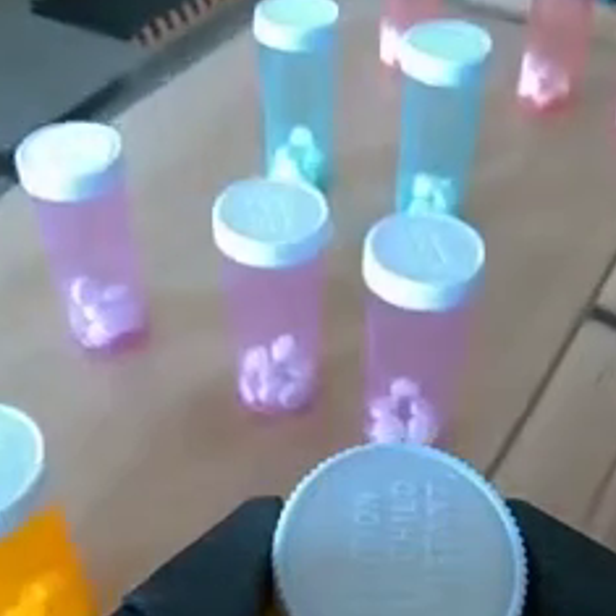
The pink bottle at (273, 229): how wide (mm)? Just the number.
23
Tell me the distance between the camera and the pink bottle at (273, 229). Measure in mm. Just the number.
191
